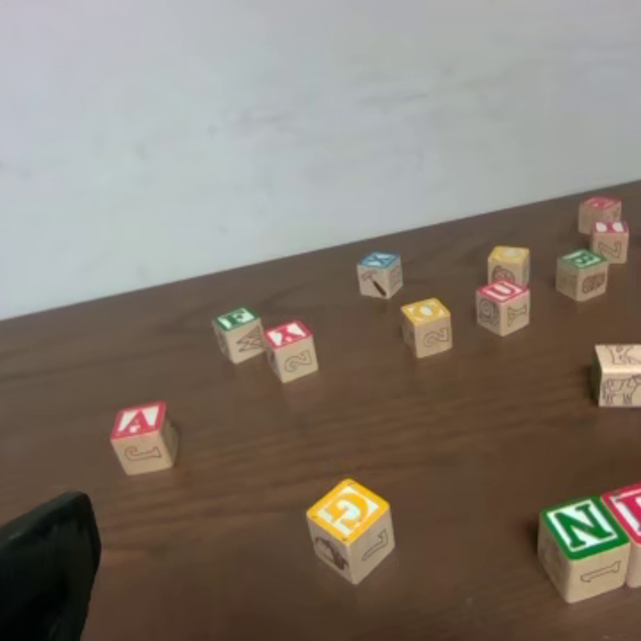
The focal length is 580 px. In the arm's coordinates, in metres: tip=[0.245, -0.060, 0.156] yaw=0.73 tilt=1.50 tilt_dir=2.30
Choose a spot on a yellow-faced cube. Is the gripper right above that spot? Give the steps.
Yellow-faced cube: at (428, 328)
Going straight down, the gripper lands: below the picture
Offset right in the picture ~ 0.025 m
Offset up in the picture ~ 0.297 m
Picture right, in the arm's axes = (cos(yaw), sin(yaw)) = (cos(0.73), sin(0.73)) = (0.745, 0.667)
Picture up, in the arm's axes = (-sin(yaw), cos(yaw)) = (-0.667, 0.745)
Move = offset right * picture right + offset up * picture up = 0.025 * (0.745, 0.667) + 0.297 * (-0.667, 0.745) = (-0.179, 0.238) m
Target = tip + move = (0.245, -0.060) + (-0.179, 0.238) = (0.066, 0.178) m
Length of the move = sqrt((-0.179)**2 + 0.238**2) = 0.298 m
Lined up (within 0.02 m)? 0.298 >= 0.02, so no
